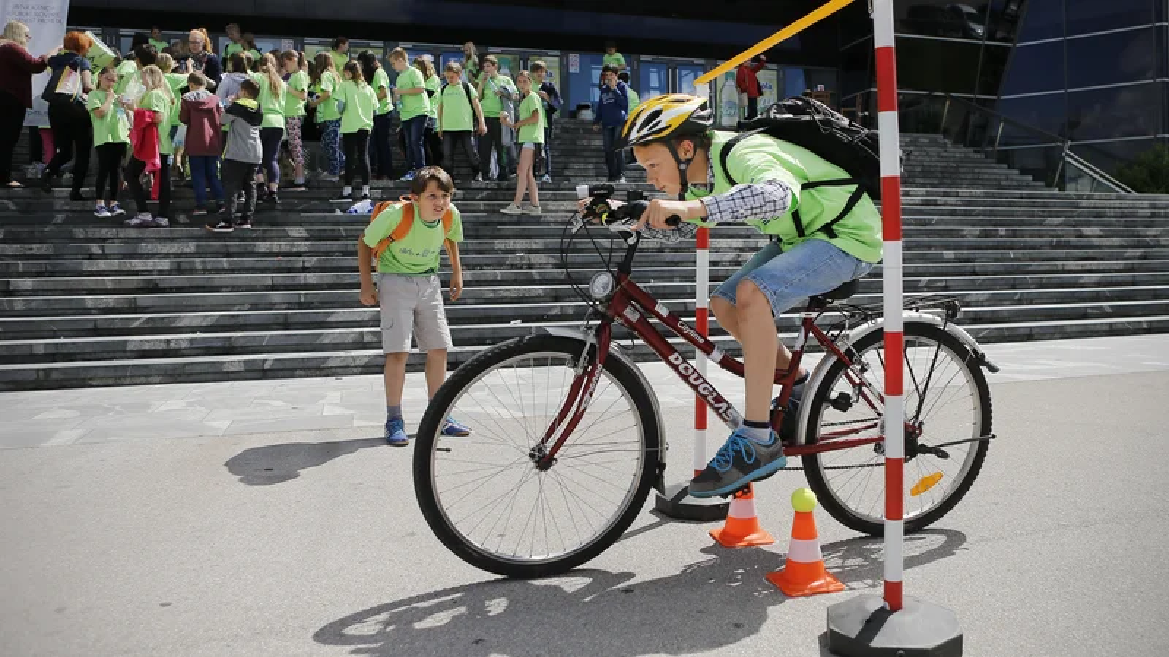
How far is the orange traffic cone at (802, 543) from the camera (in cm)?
332.0
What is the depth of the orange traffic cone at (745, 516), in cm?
385.5
